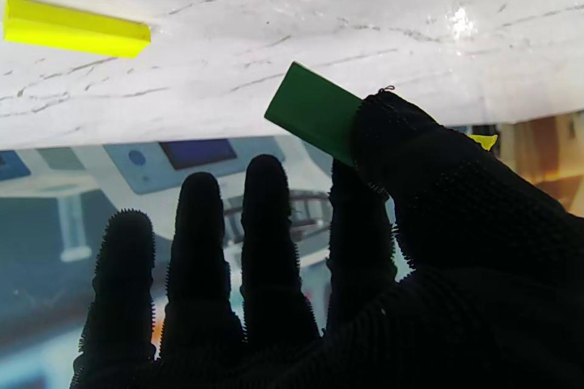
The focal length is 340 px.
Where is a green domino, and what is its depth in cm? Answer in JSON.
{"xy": [311, 111], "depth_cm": 9.7}
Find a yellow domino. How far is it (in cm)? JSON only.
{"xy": [73, 27], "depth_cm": 11.2}
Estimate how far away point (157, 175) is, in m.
0.56
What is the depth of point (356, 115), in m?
0.10
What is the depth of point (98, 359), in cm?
10.2
